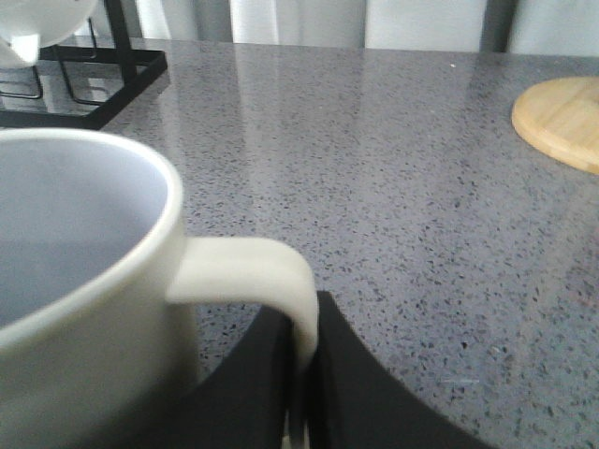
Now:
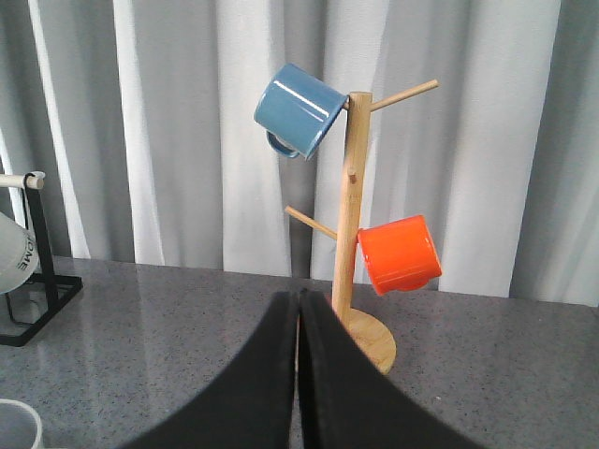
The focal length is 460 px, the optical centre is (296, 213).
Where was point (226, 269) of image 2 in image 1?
[371, 47]
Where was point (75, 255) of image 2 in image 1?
[151, 36]
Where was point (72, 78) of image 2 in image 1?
out of view
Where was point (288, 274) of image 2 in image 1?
[477, 49]
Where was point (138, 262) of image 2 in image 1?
[240, 42]
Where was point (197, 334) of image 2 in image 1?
[364, 119]
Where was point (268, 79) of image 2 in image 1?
out of view
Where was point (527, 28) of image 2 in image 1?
out of view
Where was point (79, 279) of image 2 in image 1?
[162, 53]
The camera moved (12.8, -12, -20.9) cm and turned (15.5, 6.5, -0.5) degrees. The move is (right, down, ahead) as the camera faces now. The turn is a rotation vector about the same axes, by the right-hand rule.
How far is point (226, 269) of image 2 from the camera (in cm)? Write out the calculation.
In image 1: (371, 47)
Lens distortion: small
With the camera's turn undone = (371, 47) rotated by (-15.5, -6.5, 0.5) degrees = (316, 180)
Disparity in x = 316 - 226 = 90 px
Pixels from centre = 316 - 296 = 20 px
Depth = (focal length × move right - pixels from centre × move ahead) / disparity = (460 × 12.8 - 20 × (-20.9)) / 90 = (5888 - (-418)) / 90 = 6306 / 90 = 70.1 cm
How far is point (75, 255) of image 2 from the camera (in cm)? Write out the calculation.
In image 1: (151, 36)
Lens distortion: small
With the camera's turn undone = (151, 36) rotated by (-15.5, -6.5, 0.5) degrees = (104, 163)
Disparity in y = 163 - 255 = -92 px
Pixels from centre = 163 - 213 = -50 px
Depth = (focal length × move down - pixels from centre × move ahead) / disparity = (460 × (-12) - (-50) × (-20.9)) / (-92) = (-5520 - 1045) / (-92) = -6565 / (-92) = 71.4 cm
